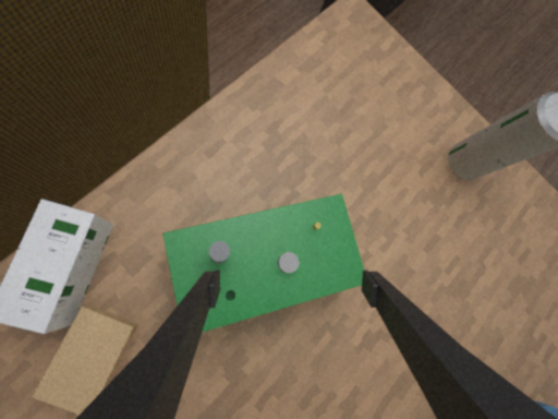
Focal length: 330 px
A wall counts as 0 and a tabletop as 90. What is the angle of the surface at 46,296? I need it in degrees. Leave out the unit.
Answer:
90
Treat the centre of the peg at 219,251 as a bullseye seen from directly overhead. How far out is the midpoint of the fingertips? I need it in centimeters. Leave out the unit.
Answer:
3.8
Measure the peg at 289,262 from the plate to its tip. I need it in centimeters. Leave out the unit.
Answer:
0.9
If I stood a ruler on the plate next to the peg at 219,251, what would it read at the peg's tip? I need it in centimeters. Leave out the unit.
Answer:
4.6
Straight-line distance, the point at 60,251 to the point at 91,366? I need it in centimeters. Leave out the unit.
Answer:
10.9
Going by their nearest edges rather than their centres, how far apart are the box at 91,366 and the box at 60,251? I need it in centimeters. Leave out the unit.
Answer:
0.5
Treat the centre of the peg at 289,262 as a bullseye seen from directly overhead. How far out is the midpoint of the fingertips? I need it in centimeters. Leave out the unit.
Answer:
3.2
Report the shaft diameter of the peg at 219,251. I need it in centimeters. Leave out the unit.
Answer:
1.5
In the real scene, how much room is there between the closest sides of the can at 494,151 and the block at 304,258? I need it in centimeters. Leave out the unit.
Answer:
19.0
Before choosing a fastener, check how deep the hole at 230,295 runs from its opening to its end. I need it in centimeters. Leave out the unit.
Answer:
1.3
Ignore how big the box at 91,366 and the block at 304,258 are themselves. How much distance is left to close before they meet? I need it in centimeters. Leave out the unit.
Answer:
4.9
